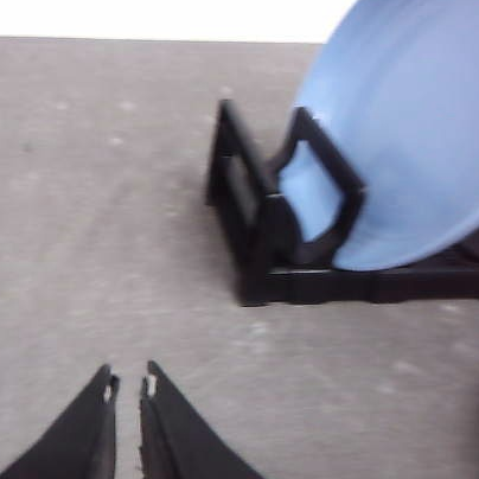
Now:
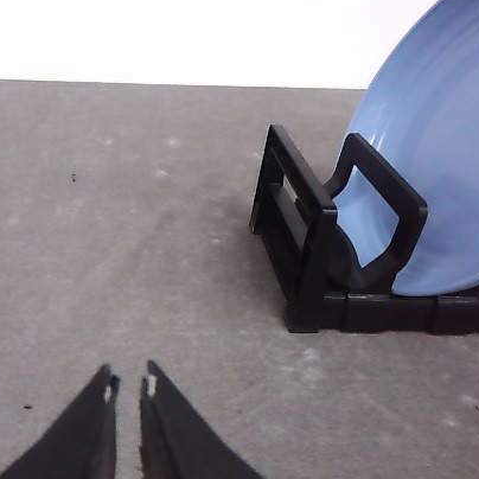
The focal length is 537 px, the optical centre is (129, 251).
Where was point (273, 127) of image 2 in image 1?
[224, 103]
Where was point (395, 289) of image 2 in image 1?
[338, 264]
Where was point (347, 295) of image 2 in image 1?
[293, 271]
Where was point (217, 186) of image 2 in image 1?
[172, 155]
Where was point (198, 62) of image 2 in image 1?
[152, 16]
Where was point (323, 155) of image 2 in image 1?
[275, 118]
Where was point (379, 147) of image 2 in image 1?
[324, 120]
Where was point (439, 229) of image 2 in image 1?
[380, 201]
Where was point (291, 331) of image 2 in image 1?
[241, 305]
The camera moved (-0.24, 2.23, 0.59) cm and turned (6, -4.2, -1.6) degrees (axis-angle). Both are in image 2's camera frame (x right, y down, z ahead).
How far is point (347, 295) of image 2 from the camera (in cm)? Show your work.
Same point in image 1: (293, 271)
Lens distortion: small
Without the rotation = (293, 271) rotated by (-6, 4.2, 1.6) degrees = (338, 334)
Shift in y = 334 - 295 = 39 px
Pixels from centre = 334 - 251 = 83 px
Depth = (focal length · move down - pixels from centre · move ahead) / shift = (537 · 2.23 - 83 · 0.59) / 39 = (1197.51 - 48.97) / 39 = 1148.54 / 39 = 29.4 cm
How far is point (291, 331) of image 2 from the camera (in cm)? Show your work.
Same point in image 1: (241, 305)
Lens distortion: small
Without the rotation = (241, 305) rotated by (-6, 4.2, 1.6) degrees = (283, 368)
Shift in y = 368 - 331 = 37 px
Pixels from centre = 368 - 251 = 117 px
Depth = (focal length · move down - pixels from centre · move ahead) / shift = (537 · 2.23 - 117 · 0.59) / 37 = (1197.51 - 69.03) / 37 = 1128.48 / 37 = 30.5 cm
